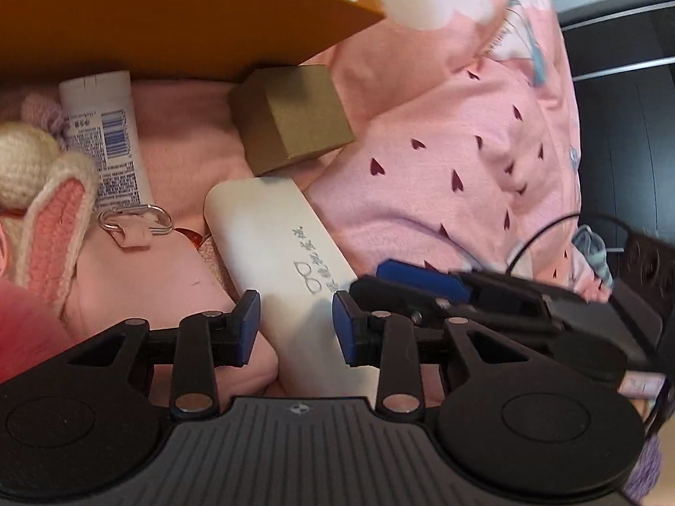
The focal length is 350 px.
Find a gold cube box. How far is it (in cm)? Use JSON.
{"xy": [292, 118], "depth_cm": 20.4}
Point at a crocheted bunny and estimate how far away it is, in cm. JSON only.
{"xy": [13, 180], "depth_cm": 10.8}
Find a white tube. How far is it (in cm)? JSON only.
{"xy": [106, 137], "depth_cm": 16.3}
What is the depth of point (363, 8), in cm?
14.2
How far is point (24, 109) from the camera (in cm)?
13.7
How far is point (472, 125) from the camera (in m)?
0.25
